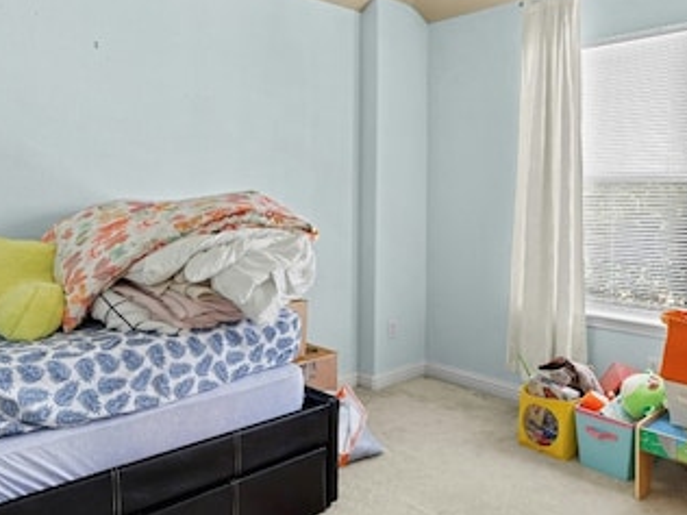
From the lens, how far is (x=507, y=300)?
3.48m

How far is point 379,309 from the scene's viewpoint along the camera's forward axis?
3709mm

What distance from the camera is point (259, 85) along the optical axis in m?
3.27

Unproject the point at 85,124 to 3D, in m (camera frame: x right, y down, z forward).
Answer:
(-1.11, -0.60, 2.79)

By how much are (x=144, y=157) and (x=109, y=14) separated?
0.66 meters

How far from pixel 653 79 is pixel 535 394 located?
1640 millimetres

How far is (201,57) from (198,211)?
4.32ft

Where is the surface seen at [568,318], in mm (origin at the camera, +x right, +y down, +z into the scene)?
(1179, 311, 3033)

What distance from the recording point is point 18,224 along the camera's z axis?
2.68 meters

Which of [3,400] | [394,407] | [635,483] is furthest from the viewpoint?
[394,407]

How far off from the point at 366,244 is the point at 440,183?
2.06 feet

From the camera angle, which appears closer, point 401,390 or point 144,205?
point 144,205

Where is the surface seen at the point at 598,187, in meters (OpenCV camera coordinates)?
(1.37, -0.37, 3.02)

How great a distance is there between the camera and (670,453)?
7.25 feet

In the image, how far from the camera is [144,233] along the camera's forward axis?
6.80 ft

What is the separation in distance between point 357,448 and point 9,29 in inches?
88.8

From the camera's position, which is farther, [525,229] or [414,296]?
[414,296]

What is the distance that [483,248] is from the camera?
3.58 m

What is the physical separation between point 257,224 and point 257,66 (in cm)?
152

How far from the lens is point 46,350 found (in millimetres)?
1847

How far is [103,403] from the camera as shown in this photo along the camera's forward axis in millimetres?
1821

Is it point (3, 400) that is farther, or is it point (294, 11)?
point (294, 11)

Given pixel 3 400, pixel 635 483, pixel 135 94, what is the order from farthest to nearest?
pixel 135 94
pixel 635 483
pixel 3 400
